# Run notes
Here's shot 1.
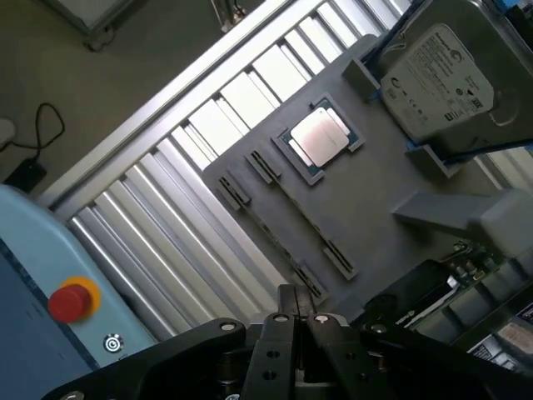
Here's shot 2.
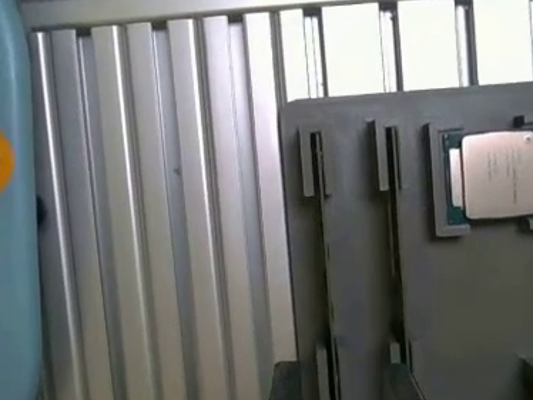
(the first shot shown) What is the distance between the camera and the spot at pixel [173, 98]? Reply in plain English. The z-distance from the camera to the spot at pixel [173, 98] is 0.315 m.
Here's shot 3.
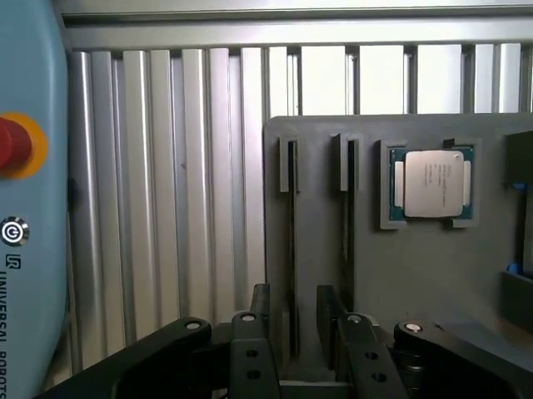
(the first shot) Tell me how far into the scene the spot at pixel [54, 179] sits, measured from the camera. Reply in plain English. The spot at pixel [54, 179] has a depth from the camera of 1.183 m.
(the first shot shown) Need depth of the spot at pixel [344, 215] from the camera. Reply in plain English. The photo places the spot at pixel [344, 215] at a depth of 0.308 m.
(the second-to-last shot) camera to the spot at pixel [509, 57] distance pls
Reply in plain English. The distance from the camera to the spot at pixel [509, 57] is 0.294 m.
